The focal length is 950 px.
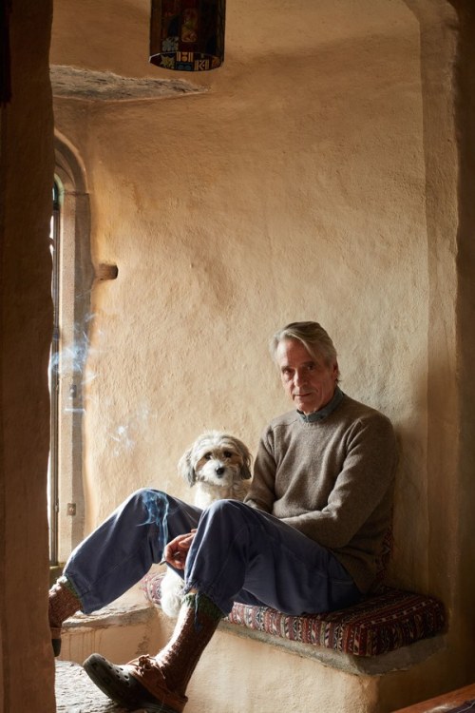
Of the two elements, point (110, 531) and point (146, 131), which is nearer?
point (110, 531)

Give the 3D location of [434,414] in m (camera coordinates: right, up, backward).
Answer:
(0.71, -0.21, -3.42)

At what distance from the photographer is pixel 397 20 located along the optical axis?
3535 mm

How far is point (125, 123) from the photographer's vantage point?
14.0ft

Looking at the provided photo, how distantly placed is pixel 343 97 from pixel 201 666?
230 cm

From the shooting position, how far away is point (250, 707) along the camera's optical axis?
3.40 metres

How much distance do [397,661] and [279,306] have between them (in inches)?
59.6

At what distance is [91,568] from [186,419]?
1181 millimetres

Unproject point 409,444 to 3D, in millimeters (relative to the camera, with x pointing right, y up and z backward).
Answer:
(633, -323, -3473)

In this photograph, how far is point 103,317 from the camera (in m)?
4.29

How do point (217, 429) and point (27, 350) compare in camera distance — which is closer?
point (27, 350)

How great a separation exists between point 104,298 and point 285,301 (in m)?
0.89

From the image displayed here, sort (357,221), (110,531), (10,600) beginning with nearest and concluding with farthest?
(10,600) < (110,531) < (357,221)

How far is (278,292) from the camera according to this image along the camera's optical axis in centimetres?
394

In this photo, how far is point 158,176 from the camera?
424 cm

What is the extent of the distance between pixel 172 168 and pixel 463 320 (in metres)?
1.54

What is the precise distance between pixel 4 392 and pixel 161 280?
7.07ft

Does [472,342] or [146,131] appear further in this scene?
[146,131]

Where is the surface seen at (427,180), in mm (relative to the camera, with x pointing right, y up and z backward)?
(703, 651, -3492)

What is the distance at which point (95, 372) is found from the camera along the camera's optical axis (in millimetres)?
4285

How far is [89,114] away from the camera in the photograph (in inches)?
169

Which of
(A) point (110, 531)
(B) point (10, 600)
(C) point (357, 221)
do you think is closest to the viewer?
(B) point (10, 600)

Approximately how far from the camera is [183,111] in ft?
13.7
